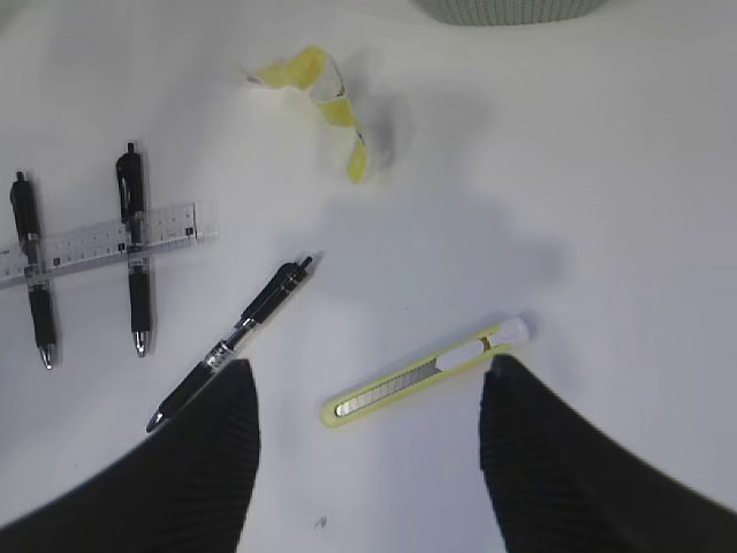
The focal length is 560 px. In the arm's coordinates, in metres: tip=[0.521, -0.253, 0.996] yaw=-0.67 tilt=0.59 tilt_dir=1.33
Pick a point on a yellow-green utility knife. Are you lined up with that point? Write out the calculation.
Yellow-green utility knife: at (426, 373)
Going straight down, the gripper lands at: (456, 335)
Offset right in the image ≈ -0.016 m
Offset up in the image ≈ -0.022 m
Image right, in the arm's axes = (cos(yaw), sin(yaw)) = (cos(-0.67), sin(-0.67)) = (0.784, -0.621)
Image up, in the arm's axes = (-sin(yaw), cos(yaw)) = (0.621, 0.784)
Move = offset right · image right + offset up · image up = -0.016 · (0.784, -0.621) + (-0.022) · (0.621, 0.784) = (-0.026, -0.007) m
Goal = tip + move = (0.521, -0.253) + (-0.026, -0.007) = (0.495, -0.260) m
Length of the move = √((-0.026)² + (-0.007)²) = 0.027 m
Lined up (within 0.02 m)? 0.027 ≥ 0.02, so no
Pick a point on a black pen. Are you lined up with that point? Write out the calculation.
Black pen: at (230, 342)
Going straight down, the gripper lands at: (456, 335)
Offset right in the image ≈ -0.137 m
Offset up in the image ≈ -0.005 m
Image right, in the arm's axes = (cos(yaw), sin(yaw)) = (cos(-0.67), sin(-0.67)) = (0.784, -0.621)
Image up, in the arm's axes = (-sin(yaw), cos(yaw)) = (0.621, 0.784)
Move = offset right · image right + offset up · image up = -0.137 · (0.784, -0.621) + (-0.005) · (0.621, 0.784) = (-0.111, 0.081) m
Goal = tip + move = (0.521, -0.253) + (-0.111, 0.081) = (0.410, -0.172) m
Length of the move = √((-0.111)² + 0.081²) = 0.137 m
Lined up (within 0.02 m)? 0.137 ≥ 0.02, so no
